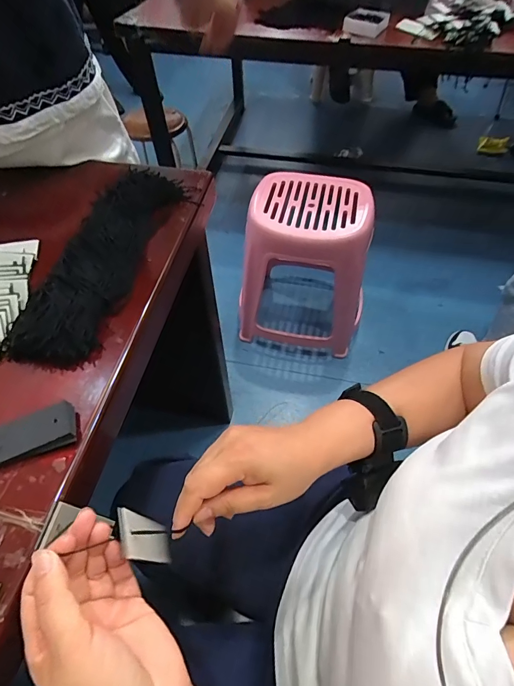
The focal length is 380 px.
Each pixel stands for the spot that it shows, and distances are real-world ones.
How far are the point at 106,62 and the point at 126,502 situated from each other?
8.150ft

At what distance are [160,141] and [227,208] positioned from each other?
0.340 metres

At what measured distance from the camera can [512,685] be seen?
0.169 m

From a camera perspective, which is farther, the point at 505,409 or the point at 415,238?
the point at 415,238

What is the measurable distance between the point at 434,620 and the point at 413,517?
61 millimetres

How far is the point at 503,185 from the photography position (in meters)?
1.722

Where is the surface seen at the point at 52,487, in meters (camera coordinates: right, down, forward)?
(-0.157, 0.112, 0.292)

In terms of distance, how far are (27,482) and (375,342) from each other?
1091 millimetres

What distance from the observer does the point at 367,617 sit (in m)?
0.245

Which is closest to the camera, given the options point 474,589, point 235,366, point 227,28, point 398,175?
point 474,589

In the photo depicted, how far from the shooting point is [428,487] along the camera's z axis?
263mm

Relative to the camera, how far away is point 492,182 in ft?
5.686

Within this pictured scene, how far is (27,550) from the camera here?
266 millimetres

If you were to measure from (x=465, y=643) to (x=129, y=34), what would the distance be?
4.803ft

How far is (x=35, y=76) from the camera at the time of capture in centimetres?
46.0

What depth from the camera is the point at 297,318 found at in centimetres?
134.6

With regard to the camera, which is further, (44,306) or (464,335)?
(464,335)

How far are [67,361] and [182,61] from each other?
60.37 inches

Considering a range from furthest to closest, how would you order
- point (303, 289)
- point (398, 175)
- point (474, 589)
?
point (398, 175), point (303, 289), point (474, 589)

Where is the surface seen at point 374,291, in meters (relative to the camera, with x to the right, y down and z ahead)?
(0.408, -0.180, 1.320)

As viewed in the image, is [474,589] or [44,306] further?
[44,306]

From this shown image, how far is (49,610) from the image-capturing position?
0.206 metres

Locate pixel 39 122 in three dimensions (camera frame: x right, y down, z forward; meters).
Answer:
(-0.276, -0.279, 0.479)
